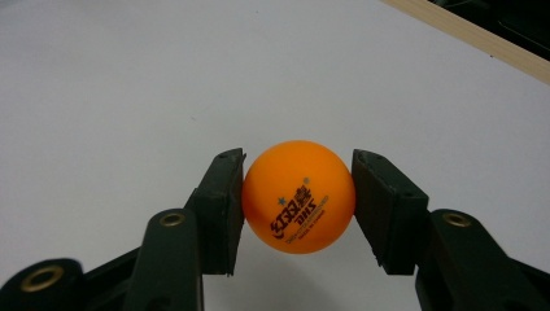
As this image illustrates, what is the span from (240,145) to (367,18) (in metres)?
0.189

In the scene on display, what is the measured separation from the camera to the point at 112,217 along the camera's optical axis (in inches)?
5.90

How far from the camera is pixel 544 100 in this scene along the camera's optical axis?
0.784ft

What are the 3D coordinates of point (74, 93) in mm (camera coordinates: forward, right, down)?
(188, -134, -42)

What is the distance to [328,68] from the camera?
229 millimetres

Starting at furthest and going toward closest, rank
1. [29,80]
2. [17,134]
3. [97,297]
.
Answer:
[29,80]
[17,134]
[97,297]

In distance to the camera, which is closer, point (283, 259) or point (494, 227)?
point (283, 259)

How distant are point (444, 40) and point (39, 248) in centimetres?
34.2

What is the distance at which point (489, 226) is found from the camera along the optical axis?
0.172m

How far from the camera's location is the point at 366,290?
14.5cm

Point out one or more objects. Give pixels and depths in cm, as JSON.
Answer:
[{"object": "orange ball", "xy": [298, 196], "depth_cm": 7.6}]

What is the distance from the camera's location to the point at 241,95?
0.204m

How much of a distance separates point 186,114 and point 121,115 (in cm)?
4.1

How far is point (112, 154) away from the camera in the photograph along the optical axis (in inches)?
6.64

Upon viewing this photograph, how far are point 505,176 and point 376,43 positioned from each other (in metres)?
0.146

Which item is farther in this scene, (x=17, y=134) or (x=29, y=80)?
(x=29, y=80)

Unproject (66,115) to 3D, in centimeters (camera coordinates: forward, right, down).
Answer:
(17.9, -13.3, -2.6)

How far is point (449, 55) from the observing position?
25.4 centimetres
